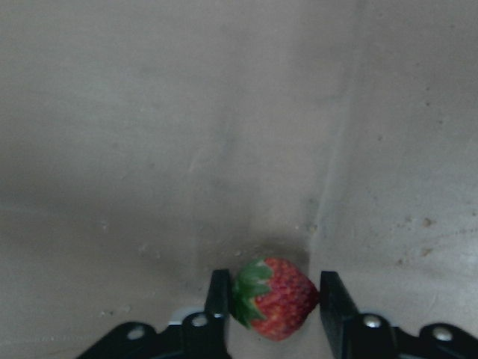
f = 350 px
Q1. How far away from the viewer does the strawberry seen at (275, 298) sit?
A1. 13.4 cm.

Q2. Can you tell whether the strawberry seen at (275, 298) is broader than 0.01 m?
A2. Yep.

